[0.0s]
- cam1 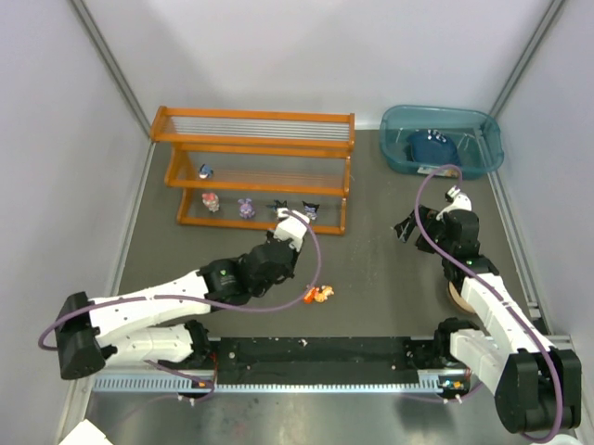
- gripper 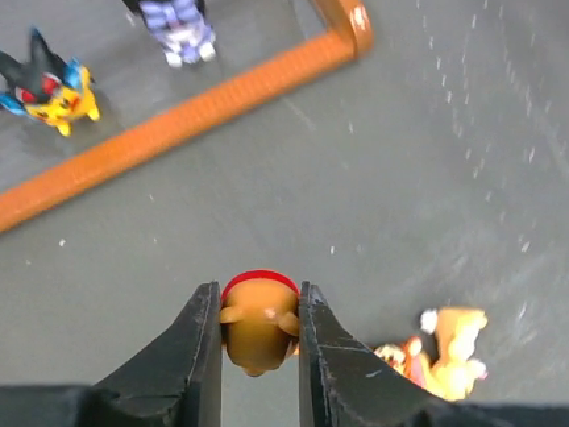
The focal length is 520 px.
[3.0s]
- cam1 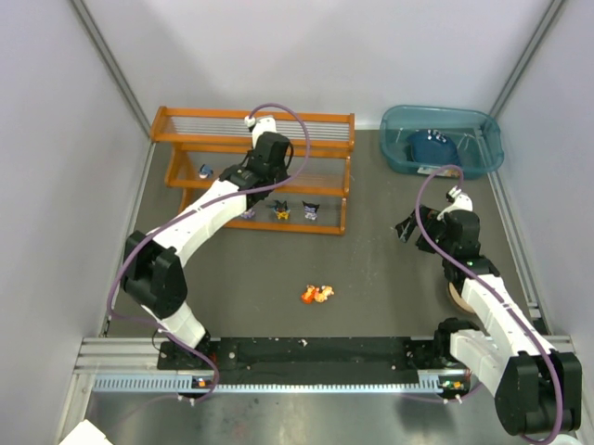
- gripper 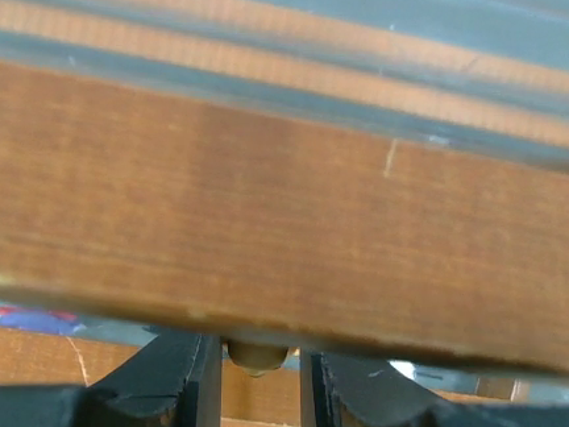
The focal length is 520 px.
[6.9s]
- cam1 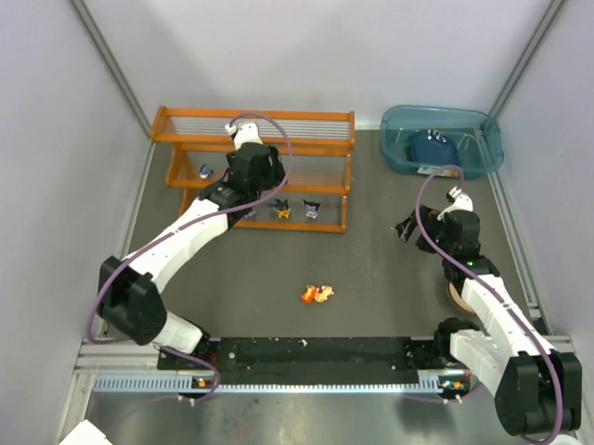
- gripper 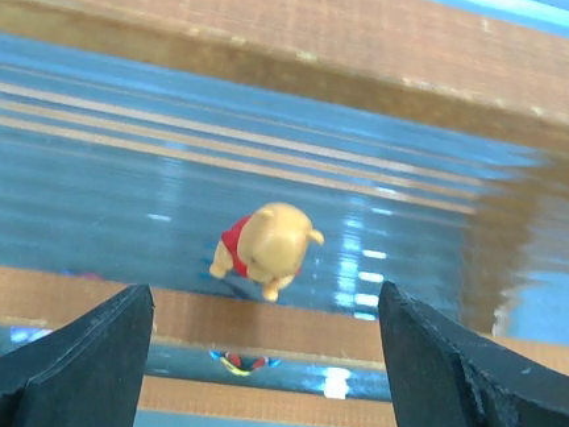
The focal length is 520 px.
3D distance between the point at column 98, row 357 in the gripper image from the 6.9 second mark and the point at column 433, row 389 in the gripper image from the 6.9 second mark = 6.7 centimetres.
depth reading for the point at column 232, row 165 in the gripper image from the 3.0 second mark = 4.6 centimetres.
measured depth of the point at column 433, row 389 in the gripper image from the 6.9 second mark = 10.0 centimetres.
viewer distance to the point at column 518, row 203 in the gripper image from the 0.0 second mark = 31.1 centimetres.
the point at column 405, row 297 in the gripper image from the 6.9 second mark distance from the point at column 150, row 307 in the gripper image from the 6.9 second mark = 7.3 centimetres.
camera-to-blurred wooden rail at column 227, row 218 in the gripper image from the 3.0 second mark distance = 4.5 centimetres.
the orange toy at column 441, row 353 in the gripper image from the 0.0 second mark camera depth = 27.9 centimetres.
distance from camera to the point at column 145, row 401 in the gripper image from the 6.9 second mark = 30.4 centimetres.
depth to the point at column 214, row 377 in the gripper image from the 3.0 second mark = 10.4 centimetres.
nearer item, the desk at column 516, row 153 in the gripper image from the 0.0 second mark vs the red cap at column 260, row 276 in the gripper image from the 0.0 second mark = The red cap.
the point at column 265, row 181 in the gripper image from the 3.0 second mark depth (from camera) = 4.7 centimetres.
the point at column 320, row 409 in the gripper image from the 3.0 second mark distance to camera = 8.5 centimetres.
